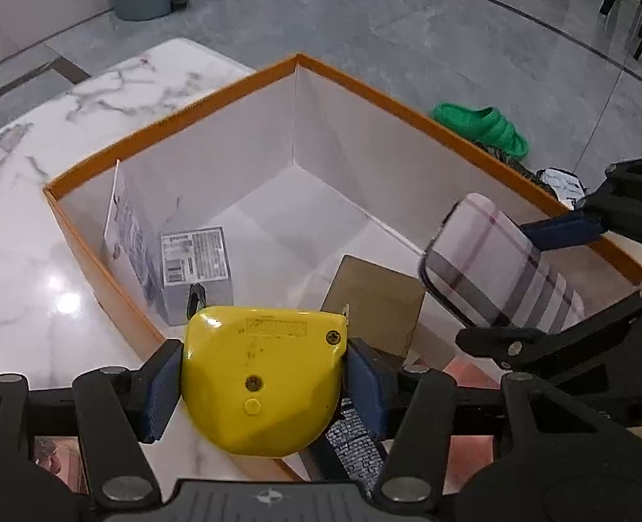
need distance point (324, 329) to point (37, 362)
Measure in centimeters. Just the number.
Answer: 26.8
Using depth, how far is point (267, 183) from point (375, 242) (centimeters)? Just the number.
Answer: 10.7
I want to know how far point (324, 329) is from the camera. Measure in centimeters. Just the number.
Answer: 12.2
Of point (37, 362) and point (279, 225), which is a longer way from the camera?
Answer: point (279, 225)
